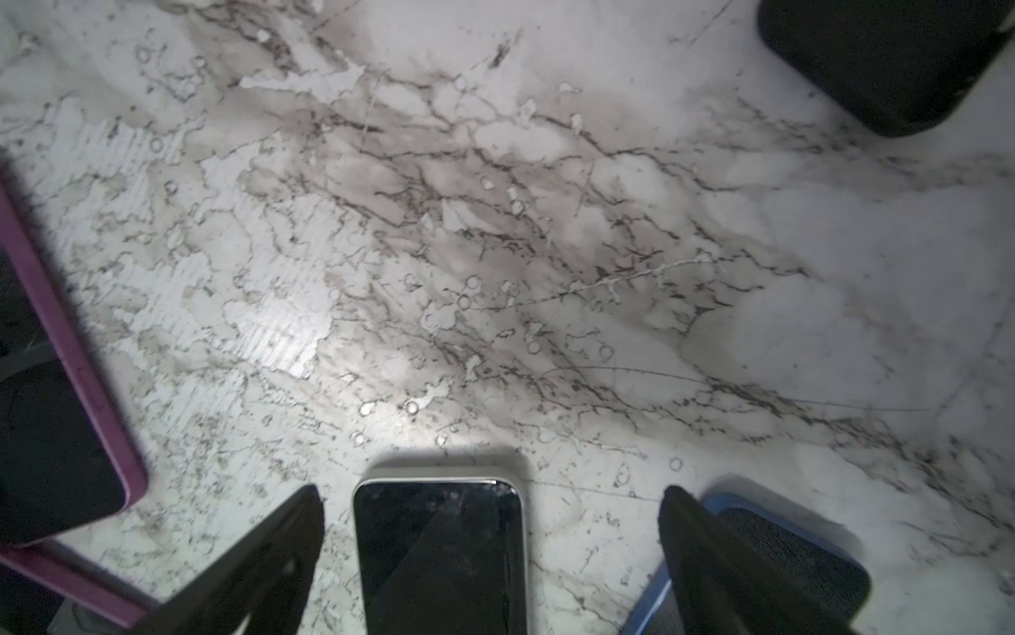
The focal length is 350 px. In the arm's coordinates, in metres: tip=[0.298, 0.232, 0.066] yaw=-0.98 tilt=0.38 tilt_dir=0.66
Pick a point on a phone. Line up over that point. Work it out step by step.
Phone: pixel (439, 519)
Where the gripper would land: (492, 422)
Offset right in the picture ≈ -0.021 m
Offset up in the picture ≈ -0.034 m
Picture right, in the arm's axes = (cos(yaw), sin(yaw)) = (cos(-0.98), sin(-0.98)) = (0.557, -0.830)
Picture up, in the arm's axes = (-sin(yaw), cos(yaw)) = (0.830, 0.557)
Move = offset right × picture right + offset up × picture up = -0.021 × (0.557, -0.830) + (-0.034) × (0.830, 0.557) = (-0.040, -0.002) m
Target = tip + move = (0.298, 0.232) + (-0.040, -0.002) = (0.258, 0.230) m
Distance to move = √((-0.040)² + (-0.002)²) = 0.040 m
Lined up already (within 0.02 m)? 0.040 ≥ 0.02, so no
